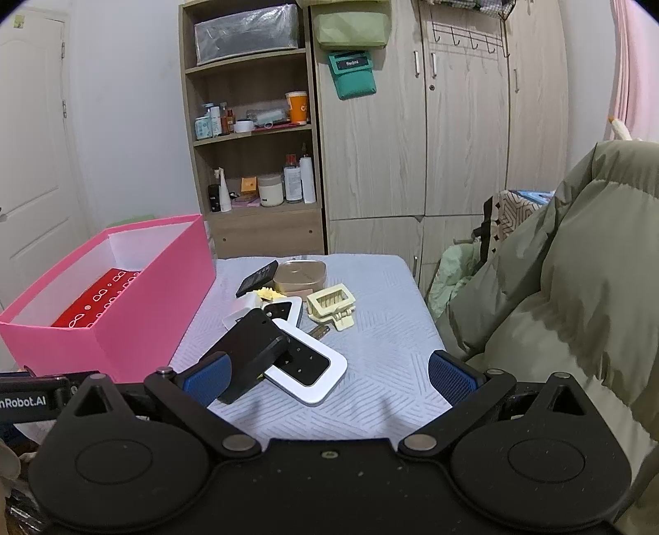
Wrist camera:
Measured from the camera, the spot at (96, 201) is 1.339 m away.
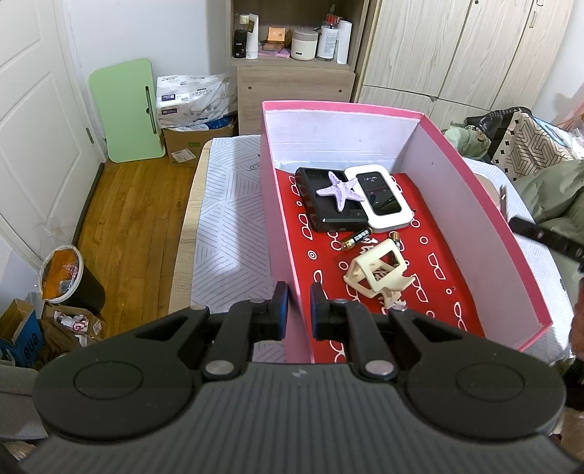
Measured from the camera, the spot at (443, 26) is 0.729 m away.
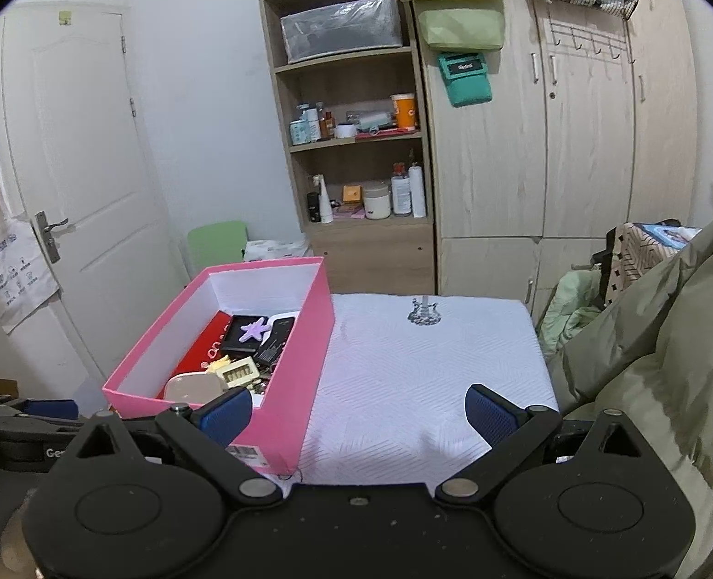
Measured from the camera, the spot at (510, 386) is 0.367 m away.
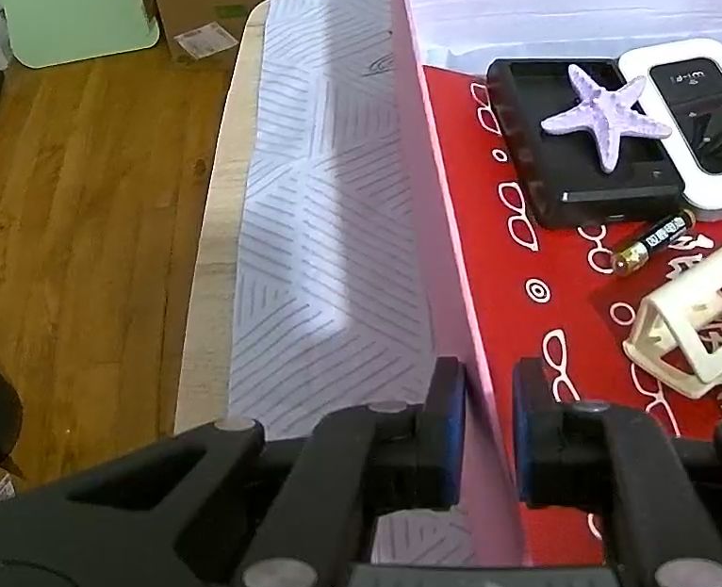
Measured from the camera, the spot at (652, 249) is 0.257 m away.
